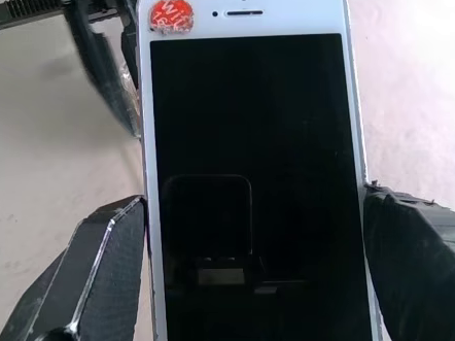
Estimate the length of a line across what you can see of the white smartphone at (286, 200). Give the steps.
Real size: about 5.3 cm
Opposite edges: (147, 209), (364, 195)
Size in the image = sqrt((364 - 147)^2 + (209 - 195)^2) = 217 px
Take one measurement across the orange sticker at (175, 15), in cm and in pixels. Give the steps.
Real size: about 1.2 cm
Opposite edges: (149, 15), (194, 15)
Size in the image = 194 - 149 = 45 px
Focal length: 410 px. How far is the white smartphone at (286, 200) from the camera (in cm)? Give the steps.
Depth = focal length * real size / size in the image = 410 * 5.3 / 217 = 10.0 cm
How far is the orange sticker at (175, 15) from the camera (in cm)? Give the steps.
Depth = focal length * real size / size in the image = 410 * 1.2 / 45 = 10.9 cm
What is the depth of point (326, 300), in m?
0.10
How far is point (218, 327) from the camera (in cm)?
9.4
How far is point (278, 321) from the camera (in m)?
0.09
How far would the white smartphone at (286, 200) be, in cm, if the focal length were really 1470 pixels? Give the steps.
Depth = focal length * real size / size in the image = 1470 * 5.3 / 217 = 35.9 cm
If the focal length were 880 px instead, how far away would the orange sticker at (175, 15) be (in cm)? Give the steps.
Depth = focal length * real size / size in the image = 880 * 1.2 / 45 = 23.5 cm
